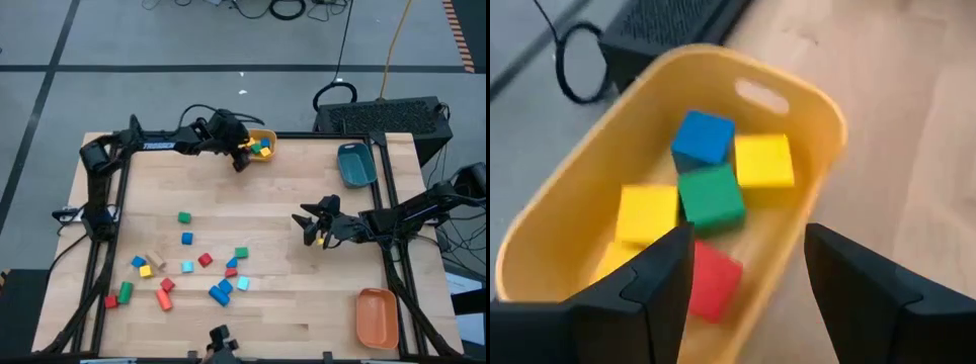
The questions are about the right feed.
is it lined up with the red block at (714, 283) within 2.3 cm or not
no
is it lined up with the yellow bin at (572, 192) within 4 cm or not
no
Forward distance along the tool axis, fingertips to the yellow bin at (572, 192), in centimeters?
4.0 cm
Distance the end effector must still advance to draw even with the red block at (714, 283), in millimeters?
25 mm
